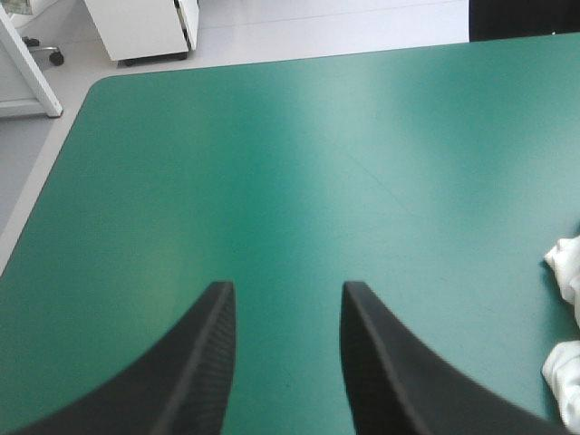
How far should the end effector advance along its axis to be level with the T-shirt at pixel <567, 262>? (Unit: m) 0.261 m.
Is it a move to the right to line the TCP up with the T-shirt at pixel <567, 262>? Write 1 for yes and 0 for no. 1
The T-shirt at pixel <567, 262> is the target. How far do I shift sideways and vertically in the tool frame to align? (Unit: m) Right by 0.257 m / down by 0.132 m.
